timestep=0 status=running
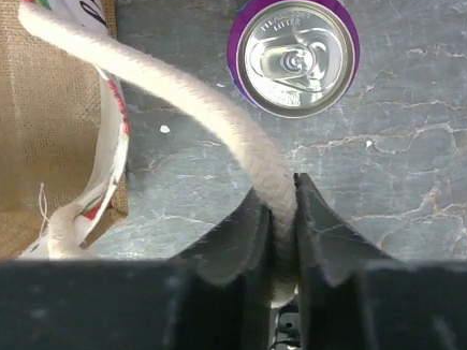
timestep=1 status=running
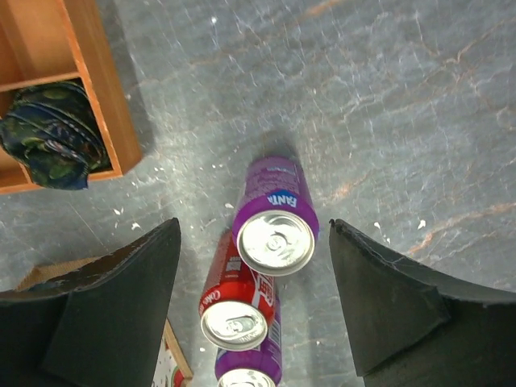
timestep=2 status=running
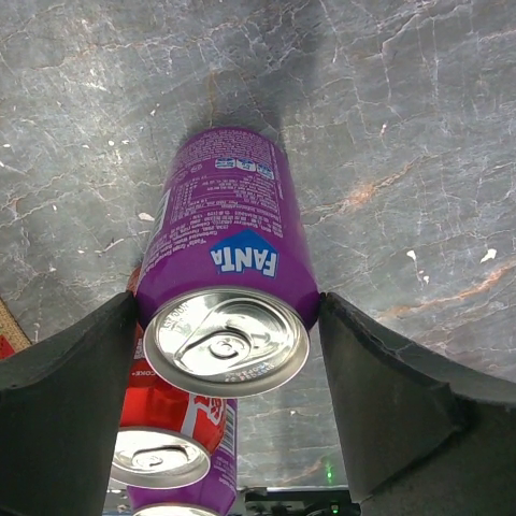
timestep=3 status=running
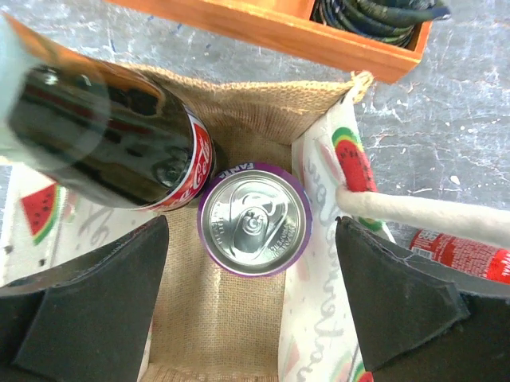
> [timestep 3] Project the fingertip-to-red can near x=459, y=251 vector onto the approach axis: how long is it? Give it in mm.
Approx. 15 mm
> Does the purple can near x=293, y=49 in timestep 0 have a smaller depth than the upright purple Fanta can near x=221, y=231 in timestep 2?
No
